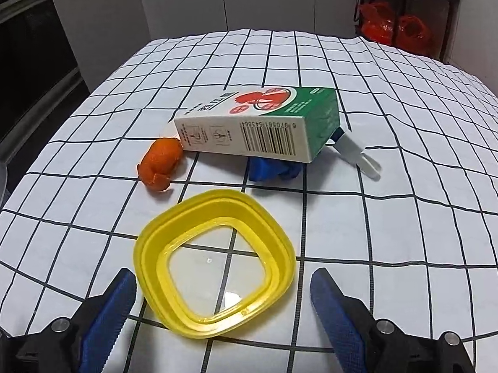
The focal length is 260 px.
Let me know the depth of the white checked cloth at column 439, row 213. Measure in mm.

It's 131 millimeters away.

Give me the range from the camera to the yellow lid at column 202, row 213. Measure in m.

Looks like 0.14 meters.

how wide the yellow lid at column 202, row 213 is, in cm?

Maybe 7 centimeters.

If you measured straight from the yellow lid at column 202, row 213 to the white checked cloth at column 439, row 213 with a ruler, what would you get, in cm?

It comes to 16 centimeters.

